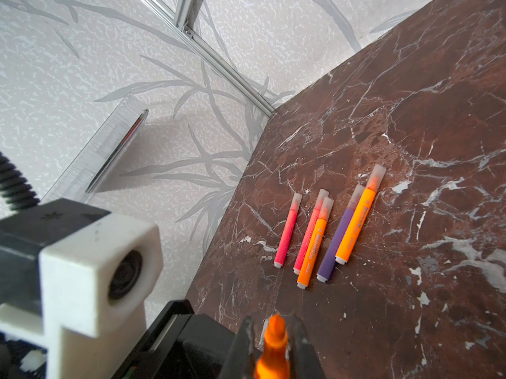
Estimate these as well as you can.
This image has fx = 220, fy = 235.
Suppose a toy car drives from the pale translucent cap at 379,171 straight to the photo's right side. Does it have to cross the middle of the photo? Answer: No
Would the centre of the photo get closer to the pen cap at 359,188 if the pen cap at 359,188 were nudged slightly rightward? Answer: No
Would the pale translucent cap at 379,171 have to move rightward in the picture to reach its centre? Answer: No
